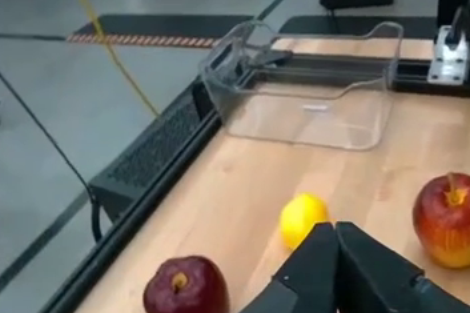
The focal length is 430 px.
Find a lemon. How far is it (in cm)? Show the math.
Location: (305, 211)
Endpoints: (281, 235), (321, 200)
Size in the image = √((321 − 281)² + (235 − 200)²) = 53 px
Real size ≈ 5.5 cm
Distance from the camera = focal length × real size / size in the image = 430 × 5.5 / 53 = 44.6 cm
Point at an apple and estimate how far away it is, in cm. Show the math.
Location: (187, 295)
Endpoints: (144, 293), (228, 293)
Size in the image = 228 − 144 = 84 px
Real size ≈ 6.8 cm
Distance from the camera = focal length × real size / size in the image = 430 × 6.8 / 84 = 34.8 cm
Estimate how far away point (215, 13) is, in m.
3.41
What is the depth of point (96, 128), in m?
2.36
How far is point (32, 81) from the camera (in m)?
2.92
